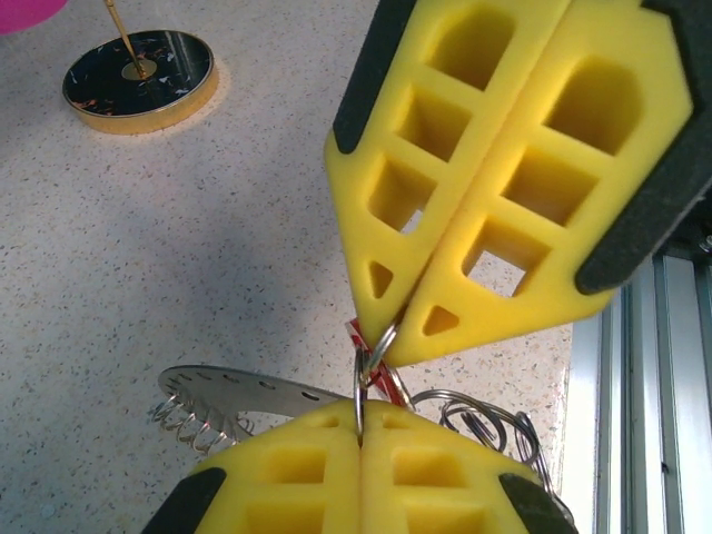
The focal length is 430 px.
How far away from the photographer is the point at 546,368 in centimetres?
28.7

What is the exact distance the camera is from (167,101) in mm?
422

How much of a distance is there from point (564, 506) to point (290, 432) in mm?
239

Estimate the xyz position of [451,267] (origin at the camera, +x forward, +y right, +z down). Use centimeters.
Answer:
(6.8, 1.5, 0.0)

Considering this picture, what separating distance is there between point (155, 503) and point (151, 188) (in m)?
0.256

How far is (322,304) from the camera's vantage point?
1.044 feet

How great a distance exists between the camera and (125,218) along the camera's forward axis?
36.7 centimetres

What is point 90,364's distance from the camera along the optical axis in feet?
0.975

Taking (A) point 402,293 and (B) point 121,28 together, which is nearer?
(A) point 402,293

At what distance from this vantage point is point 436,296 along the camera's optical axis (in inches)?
2.74

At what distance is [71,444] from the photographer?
0.268m

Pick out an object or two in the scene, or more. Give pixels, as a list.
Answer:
- red key (384, 379)
- keyring (361, 392)

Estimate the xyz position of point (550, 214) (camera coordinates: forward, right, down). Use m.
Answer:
(0.071, 0.032, -0.009)

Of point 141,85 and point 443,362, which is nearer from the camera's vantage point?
point 443,362

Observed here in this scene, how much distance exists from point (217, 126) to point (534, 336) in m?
0.347

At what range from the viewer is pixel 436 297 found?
70 millimetres

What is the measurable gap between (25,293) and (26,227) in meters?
0.069

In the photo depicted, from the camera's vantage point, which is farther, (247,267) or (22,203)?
(22,203)
